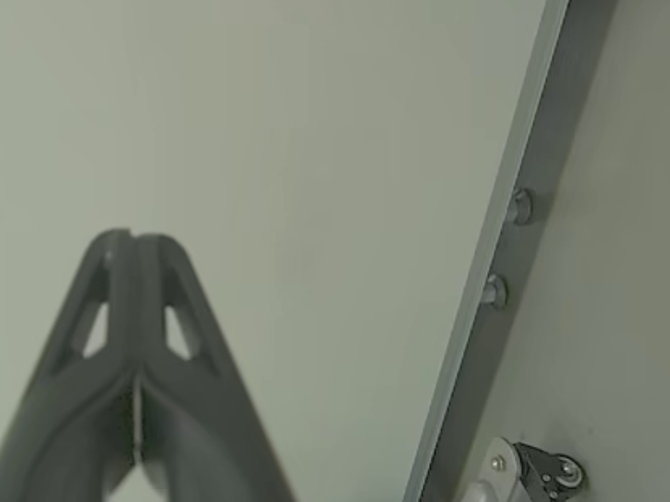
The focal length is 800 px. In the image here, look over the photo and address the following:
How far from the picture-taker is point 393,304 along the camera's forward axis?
84.2 cm

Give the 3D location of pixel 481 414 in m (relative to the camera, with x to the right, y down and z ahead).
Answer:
(0.159, 0.185, 0.996)

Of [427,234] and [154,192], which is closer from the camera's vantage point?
[154,192]

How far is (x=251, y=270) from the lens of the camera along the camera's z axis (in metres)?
0.767

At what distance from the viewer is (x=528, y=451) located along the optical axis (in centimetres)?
81.3

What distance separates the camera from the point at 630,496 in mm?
777

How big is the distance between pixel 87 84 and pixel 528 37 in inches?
14.73

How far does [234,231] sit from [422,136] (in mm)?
186

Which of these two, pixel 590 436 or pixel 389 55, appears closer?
pixel 389 55

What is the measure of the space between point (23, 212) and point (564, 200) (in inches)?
20.22

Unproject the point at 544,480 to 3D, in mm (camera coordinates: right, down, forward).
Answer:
(181, 206, 804)

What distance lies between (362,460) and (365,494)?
0.193 ft

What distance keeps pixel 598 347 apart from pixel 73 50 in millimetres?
539

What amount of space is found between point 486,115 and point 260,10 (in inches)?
9.15

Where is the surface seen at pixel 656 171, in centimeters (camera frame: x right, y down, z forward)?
(25.3, -6.6, 73.1)

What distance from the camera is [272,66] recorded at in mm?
663

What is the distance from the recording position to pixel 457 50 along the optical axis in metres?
0.709

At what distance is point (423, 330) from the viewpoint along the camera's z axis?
871 millimetres

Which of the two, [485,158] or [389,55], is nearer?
[389,55]

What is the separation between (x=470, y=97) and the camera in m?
0.738

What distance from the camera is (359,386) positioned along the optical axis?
889 millimetres
